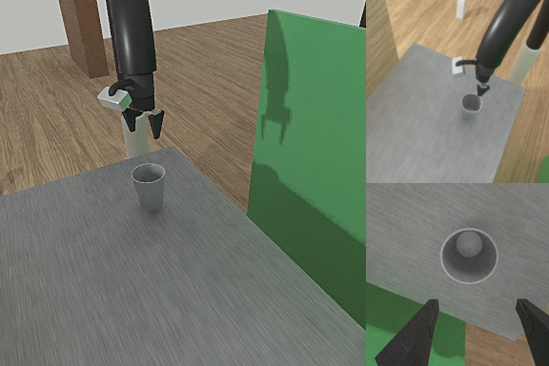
(1) How far is the cup at (x=469, y=255) from the point at (x=371, y=348) (m)?
Solution: 0.520 m.
(2) Would you say the point at (x=543, y=280) or the point at (x=524, y=346) is farther from the camera?
Solution: The point at (x=524, y=346).
(3) How far apart are the point at (x=543, y=280) and the point at (x=412, y=185) in real space, point to point (m)?
Solution: 0.314 m.
(4) Order the cup at (x=469, y=255) and the point at (x=401, y=331) by distance to the camera: which is closest?
Solution: The point at (x=401, y=331).
(5) Find the distance between the point at (x=505, y=342) and the camera. Use m.
Solution: 1.220 m.
(6) I need to know if the point at (x=412, y=185) is closer than 0.16 m to the camera. Return a boolean.
Solution: False
